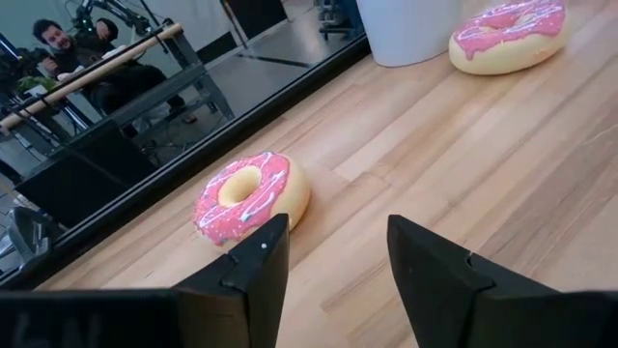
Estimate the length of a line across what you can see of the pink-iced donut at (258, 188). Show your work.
Physical size ≈ 8.0 cm
Edge pixels: (194, 210), (307, 183)
Size in pixels = sqrt((307 - 194)^2 + (210 - 183)^2) = 116 px
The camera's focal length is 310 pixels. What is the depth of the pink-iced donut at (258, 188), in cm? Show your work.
Depth = focal length * physical size / size in pixels = 310 * 8.0 / 116 = 21.4 cm
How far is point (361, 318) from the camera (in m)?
0.143
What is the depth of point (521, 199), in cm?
15.6
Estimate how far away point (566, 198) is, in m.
0.147
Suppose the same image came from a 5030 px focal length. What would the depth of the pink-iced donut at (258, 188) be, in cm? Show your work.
Depth = focal length * physical size / size in pixels = 5030 * 8.0 / 116 = 346.9 cm
